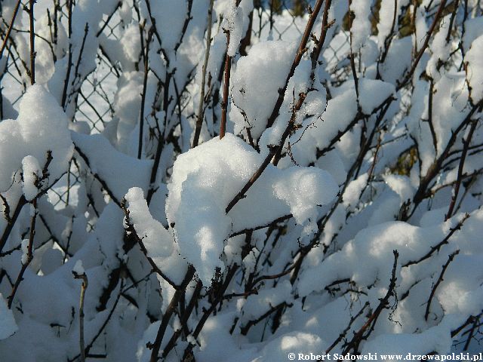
1. How wide do my fingers need to spread to hold the brown twig seen at (143, 95)?
0.5 cm
2. Camera-to-brown twig seen at (143, 95) range?
117.1 cm
3. longest dimension the thin twig seen at (438, 282)
11.9 cm
